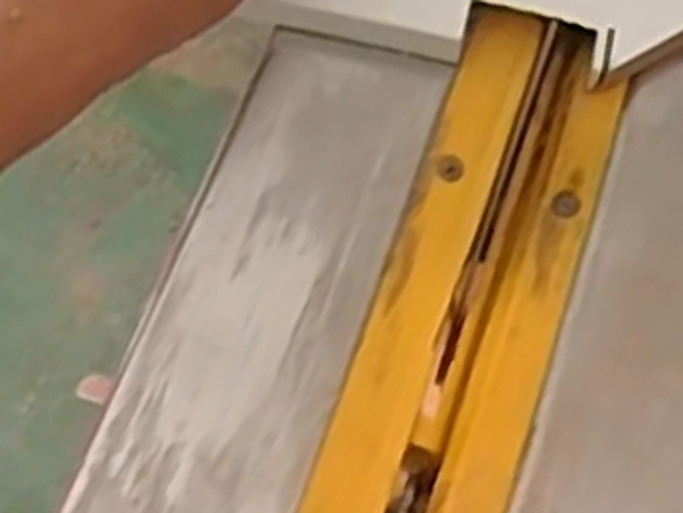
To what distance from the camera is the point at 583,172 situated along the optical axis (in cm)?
35.6

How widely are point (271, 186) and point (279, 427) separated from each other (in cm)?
6.8

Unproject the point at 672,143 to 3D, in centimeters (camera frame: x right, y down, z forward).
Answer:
(9.5, -3.3, 35.9)

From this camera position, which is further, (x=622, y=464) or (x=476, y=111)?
(x=476, y=111)

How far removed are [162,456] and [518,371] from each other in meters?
0.094

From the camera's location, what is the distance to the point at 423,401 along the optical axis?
0.333 metres

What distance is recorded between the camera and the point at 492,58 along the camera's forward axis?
36.9cm

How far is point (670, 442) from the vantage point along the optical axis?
1.069 feet

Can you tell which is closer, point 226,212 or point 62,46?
point 62,46

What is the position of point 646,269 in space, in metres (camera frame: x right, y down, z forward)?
(0.083, 0.004, 0.343)

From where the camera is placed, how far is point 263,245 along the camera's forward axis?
1.138ft

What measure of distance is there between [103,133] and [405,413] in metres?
0.368

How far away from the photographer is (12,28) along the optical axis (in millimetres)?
298

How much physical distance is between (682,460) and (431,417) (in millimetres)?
65

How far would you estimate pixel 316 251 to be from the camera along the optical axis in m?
0.346

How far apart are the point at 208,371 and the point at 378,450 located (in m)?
0.048

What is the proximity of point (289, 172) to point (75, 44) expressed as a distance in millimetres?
75

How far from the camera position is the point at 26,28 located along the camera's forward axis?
11.77 inches

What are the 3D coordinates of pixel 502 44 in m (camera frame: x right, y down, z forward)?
(0.047, -0.063, 0.369)

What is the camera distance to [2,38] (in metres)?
0.296

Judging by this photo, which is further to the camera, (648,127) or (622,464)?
(648,127)
